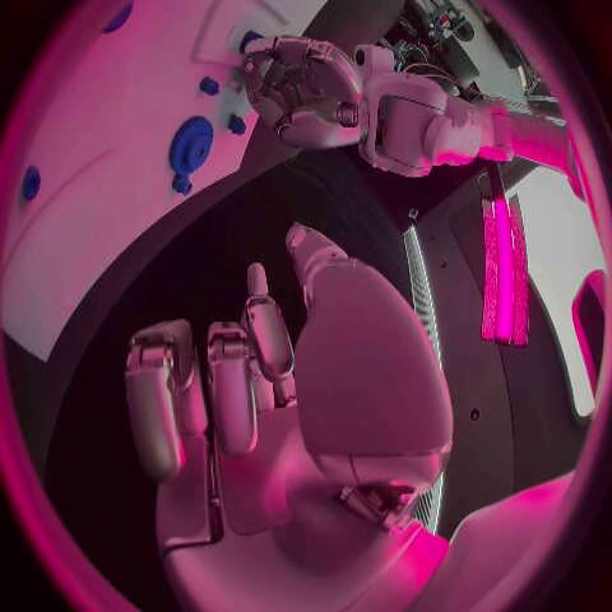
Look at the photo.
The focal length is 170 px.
the spot at [180, 177] depth (from camera): 15.5cm.
the spot at [186, 216] depth value: 24.7cm.
the spot at [398, 203] distance to camera: 220.2cm.
d_depth(the spot at [398, 207], the spot at [174, 203]): 203.7cm.
the spot at [244, 138] or the spot at [392, 204] in front: The spot at [244, 138].
